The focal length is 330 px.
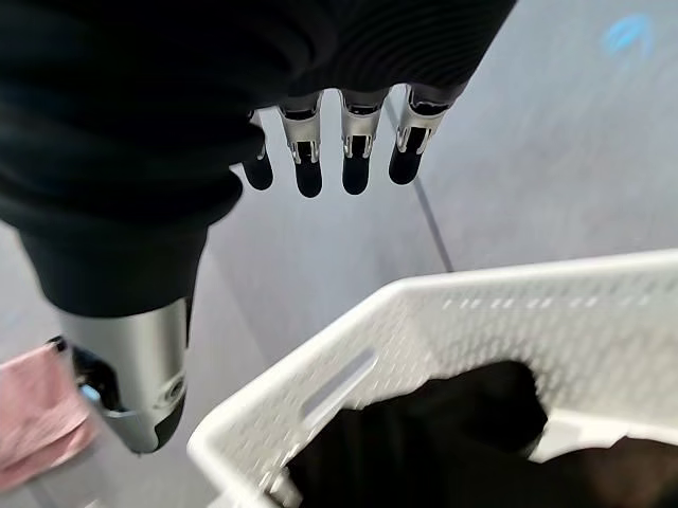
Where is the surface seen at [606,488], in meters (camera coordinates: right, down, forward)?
(0.157, 0.122, 0.181)

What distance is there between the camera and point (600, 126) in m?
0.42

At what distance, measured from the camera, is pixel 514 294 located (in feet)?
0.96

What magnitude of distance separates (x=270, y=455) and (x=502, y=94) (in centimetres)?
54.2

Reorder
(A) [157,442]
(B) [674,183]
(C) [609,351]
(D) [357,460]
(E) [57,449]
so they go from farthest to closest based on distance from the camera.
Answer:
(E) [57,449] > (B) [674,183] > (C) [609,351] > (D) [357,460] > (A) [157,442]

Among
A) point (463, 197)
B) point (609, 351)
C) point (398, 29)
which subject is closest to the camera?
point (398, 29)

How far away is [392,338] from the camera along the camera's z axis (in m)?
0.33

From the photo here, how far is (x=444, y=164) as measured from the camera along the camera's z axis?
570 millimetres

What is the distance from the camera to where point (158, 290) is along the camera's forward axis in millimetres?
63

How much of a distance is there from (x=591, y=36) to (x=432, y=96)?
48.9cm

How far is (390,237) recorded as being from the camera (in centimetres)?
68.5

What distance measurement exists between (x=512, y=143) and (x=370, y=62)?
52.1cm

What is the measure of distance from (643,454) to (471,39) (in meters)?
0.27

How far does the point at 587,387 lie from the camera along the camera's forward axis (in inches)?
11.37

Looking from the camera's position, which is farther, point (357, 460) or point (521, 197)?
point (521, 197)

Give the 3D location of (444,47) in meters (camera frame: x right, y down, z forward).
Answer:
(0.024, -0.045, 0.067)

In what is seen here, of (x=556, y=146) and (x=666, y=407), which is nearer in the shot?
(x=666, y=407)

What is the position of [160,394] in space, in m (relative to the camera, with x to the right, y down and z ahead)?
(-0.039, 0.030, 0.079)

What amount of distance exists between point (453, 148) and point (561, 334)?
0.37 metres

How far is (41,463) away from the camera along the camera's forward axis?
75.4 cm

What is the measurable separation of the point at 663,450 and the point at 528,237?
368 mm

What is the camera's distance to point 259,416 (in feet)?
0.81

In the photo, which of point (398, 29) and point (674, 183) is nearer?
point (398, 29)
